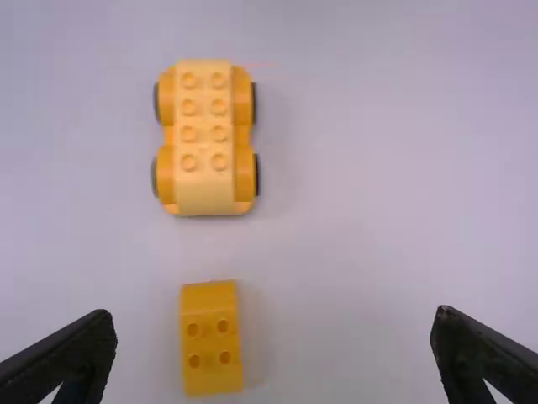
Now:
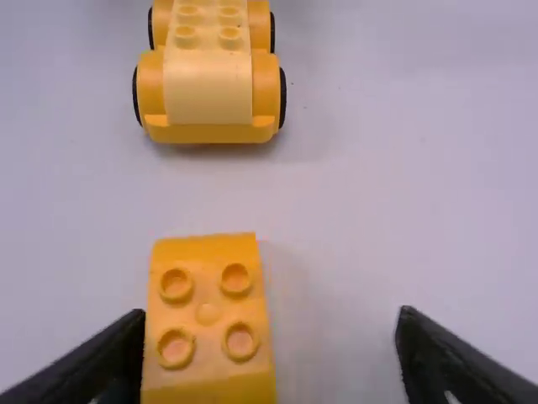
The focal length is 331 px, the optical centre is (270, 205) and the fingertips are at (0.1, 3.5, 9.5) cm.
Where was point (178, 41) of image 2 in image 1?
[184, 167]
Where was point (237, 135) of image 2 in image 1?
[225, 209]
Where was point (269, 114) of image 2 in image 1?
[246, 201]
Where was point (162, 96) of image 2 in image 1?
[174, 194]
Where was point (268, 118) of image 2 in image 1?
[245, 203]
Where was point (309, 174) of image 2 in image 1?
[276, 229]
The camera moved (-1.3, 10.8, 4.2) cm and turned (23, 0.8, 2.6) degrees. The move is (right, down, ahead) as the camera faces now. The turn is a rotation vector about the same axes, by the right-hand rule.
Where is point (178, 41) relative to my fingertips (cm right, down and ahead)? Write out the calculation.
Same point in image 1: (184, 167)
Lens distortion: small
Without the rotation = (184, 167) rotated by (-23, -0.8, -2.6) degrees = (177, 307)
Disparity in y = 307 - 41 = 266 px
Pixels from centre = 307 - 205 = 102 px
Depth = (focal length * move down - pixels from centre * move ahead) / disparity = (331 * 10.8 - 102 * 4.2) / 266 = (3574.8 - 428.4) / 266 = 3146.4 / 266 = 11.8 cm
Right of the camera = (x - centre x) * depth / focal length = (178 - 270) * 11.8 / 331 = -3.3 cm
Down from the camera = (y - centre y) * depth / focal length = (41 - 205) * 11.8 / 331 = -5.8 cm
Offset = (right, down, depth) - fingertips = (-3.3, -5.8, 11.8) - (0.1, 3.5, 9.5) = (-3.4, -9.3, 2.3) cm
Would closing now pinch that exact spot? no
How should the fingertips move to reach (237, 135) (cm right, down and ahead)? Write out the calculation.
Same point in image 1: (225, 209)
Lens distortion: small
Without the rotation = (225, 209) rotated by (-23, -0.8, -2.6) degrees = (219, 353)
Disparity in y = 353 - 135 = 218 px
Pixels from centre = 353 - 205 = 148 px
Depth = (focal length * move down - pixels from centre * move ahead) / disparity = (331 * 10.8 - 148 * 4.2) / 218 = (3574.8 - 621.6) / 218 = 2953.2 / 218 = 13.5 cm
Right of the camera = (x - centre x) * depth / focal length = (237 - 270) * 13.5 / 331 = -1.3 cm
Down from the camera = (y - centre y) * depth / focal length = (135 - 205) * 13.5 / 331 = -2.9 cm
Offset = (right, down, depth) - fingertips = (-1.3, -2.9, 13.5) - (0.1, 3.5, 9.5) = (-1.4, -6.4, 4.0) cm
Would closing now pinch that exact spot? no
